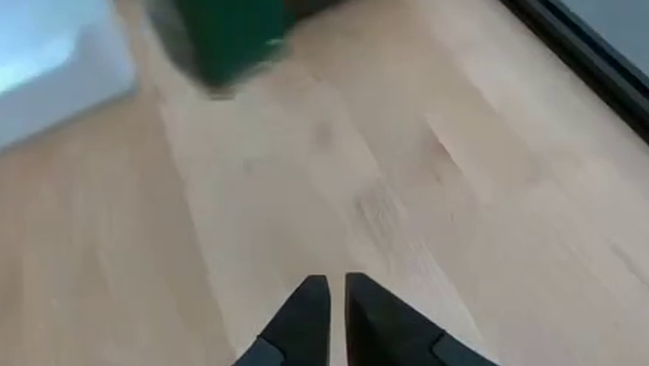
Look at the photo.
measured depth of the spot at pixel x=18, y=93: 38.3 centimeters
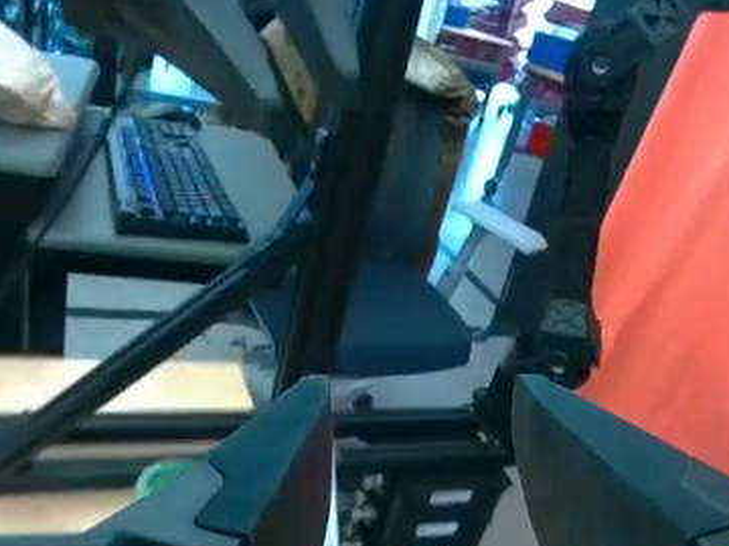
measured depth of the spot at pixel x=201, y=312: 46.1 centimeters
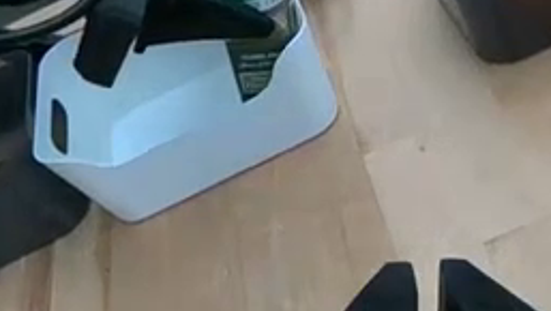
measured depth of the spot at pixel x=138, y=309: 45.0 centimeters
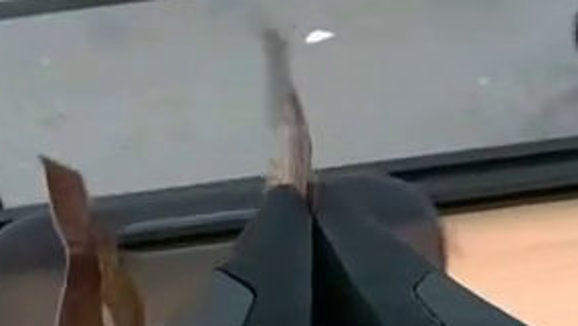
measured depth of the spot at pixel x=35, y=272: 19.1 centimeters
